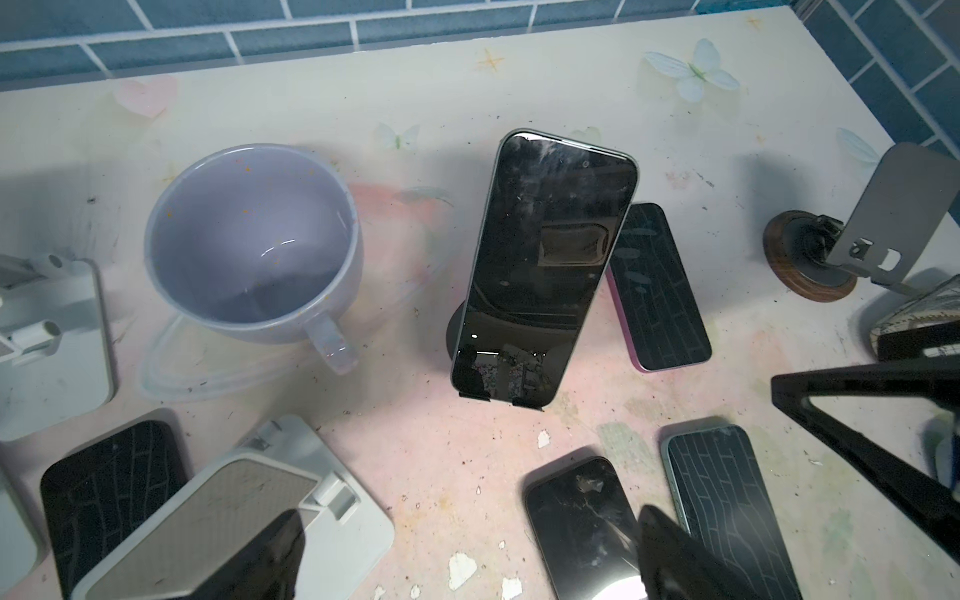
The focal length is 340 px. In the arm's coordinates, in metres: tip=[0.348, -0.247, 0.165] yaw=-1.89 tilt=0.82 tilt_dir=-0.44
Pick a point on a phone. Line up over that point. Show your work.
Phone: at (561, 188)
Going straight down, the gripper lands at: (435, 484)
Offset right in the picture ≈ 0.052 m
Offset up in the picture ≈ 0.132 m
Picture right, in the arm's axes = (cos(yaw), sin(yaw)) = (cos(-1.89), sin(-1.89)) = (-0.314, -0.949)
Picture up, in the arm's axes = (-sin(yaw), cos(yaw)) = (0.949, -0.314)
Move = offset right * picture right + offset up * picture up = 0.052 * (-0.314, -0.949) + 0.132 * (0.949, -0.314) = (0.109, -0.091) m
Target = tip + move = (0.348, -0.247) + (0.109, -0.091) = (0.457, -0.338) m
Distance to move = sqrt(0.109^2 + (-0.091)^2) = 0.142 m
Lined up to begin with (within 0.02 m)? 0.142 >= 0.02, so no
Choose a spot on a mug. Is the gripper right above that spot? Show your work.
Mug: at (255, 242)
Going straight down, the gripper lands at: (435, 484)
Offset right in the picture ≈ -0.143 m
Offset up in the picture ≈ 0.160 m
Picture right, in the arm's axes = (cos(yaw), sin(yaw)) = (cos(-1.89), sin(-1.89)) = (-0.314, -0.949)
Picture up, in the arm's axes = (-sin(yaw), cos(yaw)) = (0.949, -0.314)
Move = offset right * picture right + offset up * picture up = -0.143 * (-0.314, -0.949) + 0.160 * (0.949, -0.314) = (0.197, 0.085) m
Target = tip + move = (0.348, -0.247) + (0.197, 0.085) = (0.545, -0.162) m
Distance to move = sqrt(0.197^2 + 0.085^2) = 0.215 m
Lined up (within 0.02 m)? 0.215 >= 0.02, so no
